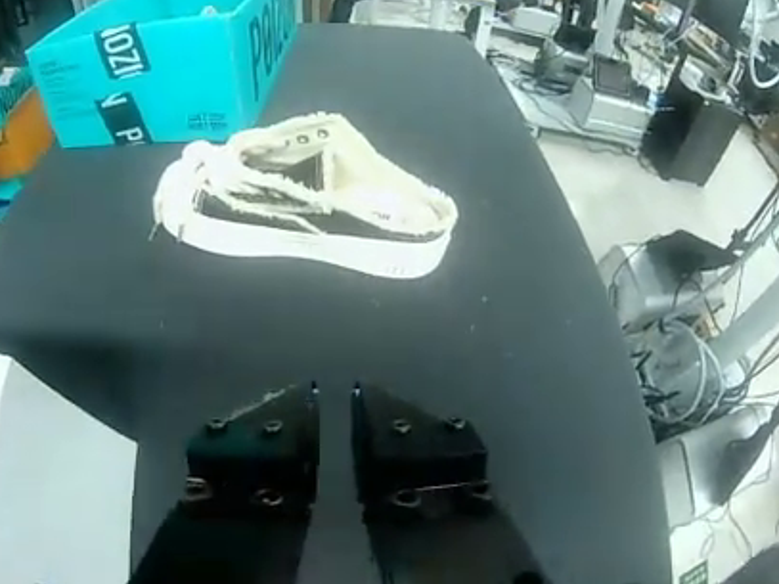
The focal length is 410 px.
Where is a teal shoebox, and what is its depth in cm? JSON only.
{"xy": [173, 58], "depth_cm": 37.7}
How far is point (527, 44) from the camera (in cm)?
250.5
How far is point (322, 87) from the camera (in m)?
0.55
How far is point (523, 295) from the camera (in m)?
0.32
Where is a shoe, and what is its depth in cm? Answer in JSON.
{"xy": [245, 180], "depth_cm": 29.5}
